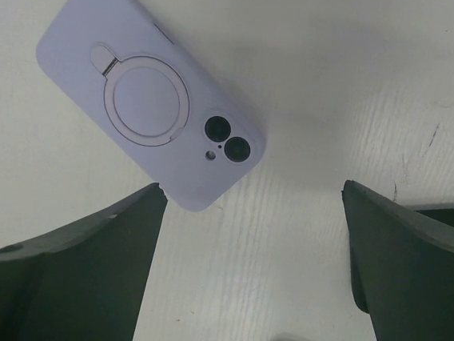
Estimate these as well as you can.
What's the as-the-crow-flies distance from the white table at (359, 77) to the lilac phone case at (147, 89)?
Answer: 13.1 centimeters
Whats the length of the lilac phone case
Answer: 15.4 centimeters
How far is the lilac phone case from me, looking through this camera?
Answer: 19.9 centimeters
